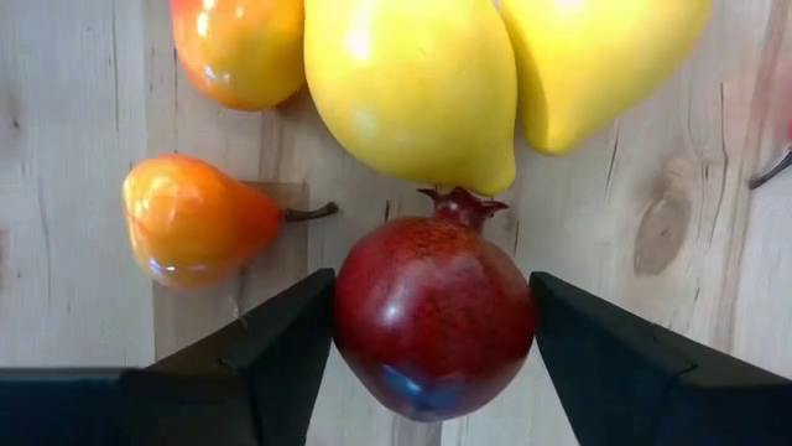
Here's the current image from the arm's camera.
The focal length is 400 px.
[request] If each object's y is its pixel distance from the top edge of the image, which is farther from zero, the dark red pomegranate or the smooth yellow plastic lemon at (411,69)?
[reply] The dark red pomegranate.
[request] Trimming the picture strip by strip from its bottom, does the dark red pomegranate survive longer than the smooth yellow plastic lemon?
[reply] No.
